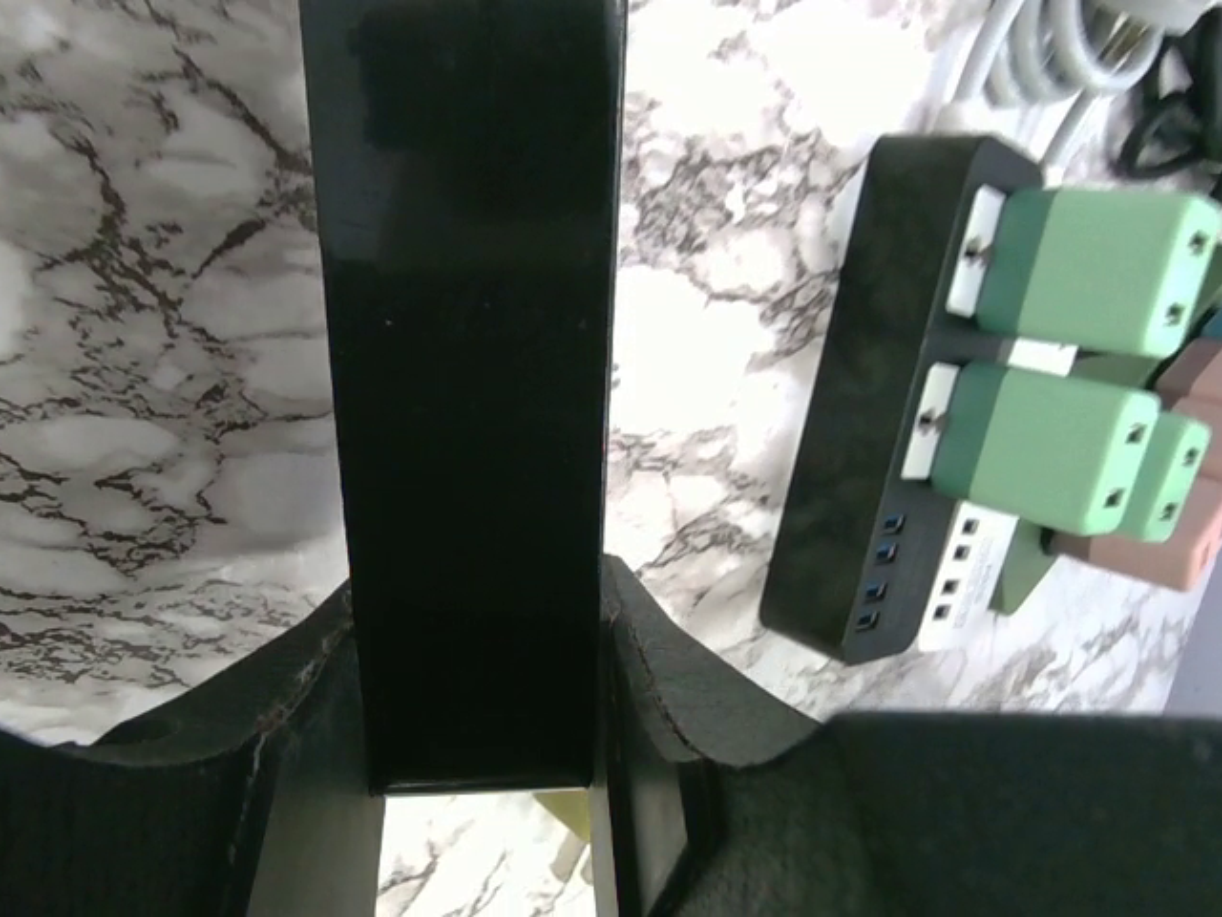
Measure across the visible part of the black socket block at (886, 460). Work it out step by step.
True size ~ 15.1 cm
Endpoints: (838, 658), (965, 138)
Size in pixels = sqrt((965 - 838)**2 + (658 - 138)**2) = 535 px
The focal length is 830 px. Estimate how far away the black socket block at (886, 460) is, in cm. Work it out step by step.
Depth = focal length * true size / size in pixels = 830 * 15.1 / 535 = 23.4 cm
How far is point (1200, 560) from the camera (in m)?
0.288
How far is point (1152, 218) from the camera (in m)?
0.205
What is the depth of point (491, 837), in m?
0.222
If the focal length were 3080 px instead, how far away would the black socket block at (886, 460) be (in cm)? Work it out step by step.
Depth = focal length * true size / size in pixels = 3080 * 15.1 / 535 = 86.9 cm
